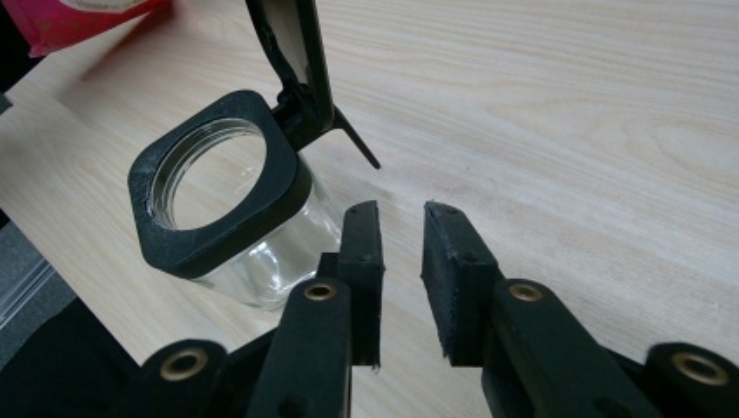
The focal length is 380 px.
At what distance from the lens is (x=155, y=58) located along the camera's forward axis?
0.374 metres

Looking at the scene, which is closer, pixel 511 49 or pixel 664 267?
pixel 664 267

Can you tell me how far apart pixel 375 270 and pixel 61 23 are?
0.426m

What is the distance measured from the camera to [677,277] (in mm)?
168

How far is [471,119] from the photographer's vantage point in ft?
0.779

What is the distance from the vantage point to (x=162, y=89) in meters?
0.346

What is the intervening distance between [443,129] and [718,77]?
0.491 feet

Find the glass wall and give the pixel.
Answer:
(262, 262)

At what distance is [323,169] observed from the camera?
0.825 ft

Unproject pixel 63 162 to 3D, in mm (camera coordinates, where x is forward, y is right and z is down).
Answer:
(336, -273, -41)

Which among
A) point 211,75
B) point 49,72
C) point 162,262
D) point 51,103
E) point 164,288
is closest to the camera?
point 162,262

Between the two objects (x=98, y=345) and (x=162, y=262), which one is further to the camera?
(x=98, y=345)

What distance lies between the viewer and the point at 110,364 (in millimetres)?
333

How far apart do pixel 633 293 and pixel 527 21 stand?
19.3 cm

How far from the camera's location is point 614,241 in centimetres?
18.2

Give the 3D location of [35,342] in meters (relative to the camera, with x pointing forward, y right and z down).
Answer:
(0.361, -0.320, 0.128)

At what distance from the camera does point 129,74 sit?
0.374 meters

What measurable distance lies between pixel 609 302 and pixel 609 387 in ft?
0.479
